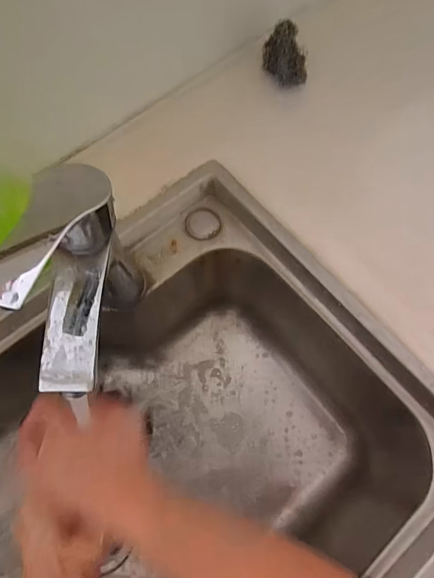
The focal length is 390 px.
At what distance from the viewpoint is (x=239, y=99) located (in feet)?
1.602

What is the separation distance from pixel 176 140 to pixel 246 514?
489mm

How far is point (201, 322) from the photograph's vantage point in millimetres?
594

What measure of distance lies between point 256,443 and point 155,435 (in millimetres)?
141

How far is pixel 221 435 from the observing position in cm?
54.5

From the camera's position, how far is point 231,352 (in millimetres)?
579

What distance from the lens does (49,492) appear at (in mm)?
299

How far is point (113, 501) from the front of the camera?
11.51 inches

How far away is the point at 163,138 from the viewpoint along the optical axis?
18.37 inches

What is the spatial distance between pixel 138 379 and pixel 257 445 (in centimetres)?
19.5

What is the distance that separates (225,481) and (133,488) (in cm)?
26.8

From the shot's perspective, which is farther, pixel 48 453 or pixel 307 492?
pixel 307 492

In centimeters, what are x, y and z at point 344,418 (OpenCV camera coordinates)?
(17.2, 17.5, 52.4)

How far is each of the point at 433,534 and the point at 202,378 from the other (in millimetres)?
323

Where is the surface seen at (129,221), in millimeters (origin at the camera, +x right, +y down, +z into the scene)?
(-96, -75, 429)

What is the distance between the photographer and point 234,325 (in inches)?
23.19

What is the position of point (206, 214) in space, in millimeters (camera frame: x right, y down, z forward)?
(-12, -85, 445)

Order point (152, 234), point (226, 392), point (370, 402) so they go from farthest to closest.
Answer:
point (226, 392), point (370, 402), point (152, 234)

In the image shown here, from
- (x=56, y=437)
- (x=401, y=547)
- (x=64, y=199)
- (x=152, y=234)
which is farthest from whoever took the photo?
(x=152, y=234)

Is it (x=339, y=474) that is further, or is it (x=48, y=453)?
(x=339, y=474)

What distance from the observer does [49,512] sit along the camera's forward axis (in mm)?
302

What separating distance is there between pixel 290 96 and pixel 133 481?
471mm

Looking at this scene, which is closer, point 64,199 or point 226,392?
point 64,199
